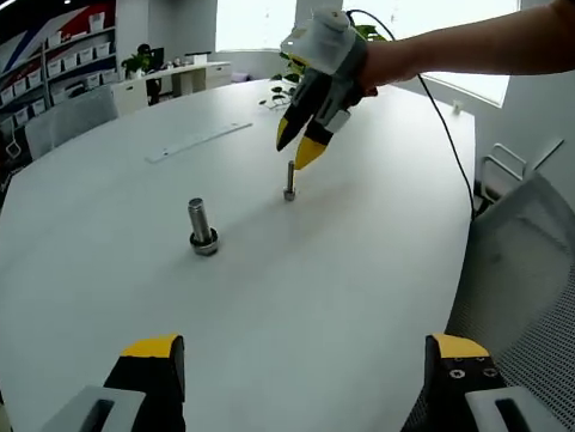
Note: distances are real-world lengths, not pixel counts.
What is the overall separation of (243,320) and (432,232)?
290mm

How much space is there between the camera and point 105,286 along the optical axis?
0.770 feet

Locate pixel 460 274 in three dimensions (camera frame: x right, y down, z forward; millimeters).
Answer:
(241, 79, 286)

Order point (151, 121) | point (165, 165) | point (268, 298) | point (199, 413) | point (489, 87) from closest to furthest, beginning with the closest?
point (199, 413) < point (268, 298) < point (165, 165) < point (151, 121) < point (489, 87)

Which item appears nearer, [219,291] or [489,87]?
[219,291]

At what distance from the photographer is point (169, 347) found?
8.9cm

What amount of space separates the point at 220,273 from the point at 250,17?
363.7 cm

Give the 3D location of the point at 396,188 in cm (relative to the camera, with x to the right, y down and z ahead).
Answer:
(19.6, -5.1, 42.6)

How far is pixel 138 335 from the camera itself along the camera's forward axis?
0.20 m

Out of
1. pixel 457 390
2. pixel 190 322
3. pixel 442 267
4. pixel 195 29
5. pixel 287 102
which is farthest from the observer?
pixel 195 29

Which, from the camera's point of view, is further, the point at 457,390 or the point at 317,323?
the point at 317,323

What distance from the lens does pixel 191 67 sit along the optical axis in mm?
2418

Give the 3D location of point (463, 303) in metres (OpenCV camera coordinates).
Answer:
(0.217, 0.106, 0.244)

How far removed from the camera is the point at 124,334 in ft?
0.64

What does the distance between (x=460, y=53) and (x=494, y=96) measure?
2.23 meters

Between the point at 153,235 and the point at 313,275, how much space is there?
0.715 ft

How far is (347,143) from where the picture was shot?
0.59 metres

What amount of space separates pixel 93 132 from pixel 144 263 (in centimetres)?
82.3

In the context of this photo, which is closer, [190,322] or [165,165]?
[190,322]

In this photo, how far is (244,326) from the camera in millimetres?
218

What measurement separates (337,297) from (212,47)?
164.01 inches

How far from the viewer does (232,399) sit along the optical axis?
0.16 meters

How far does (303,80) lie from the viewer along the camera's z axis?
11.84 inches
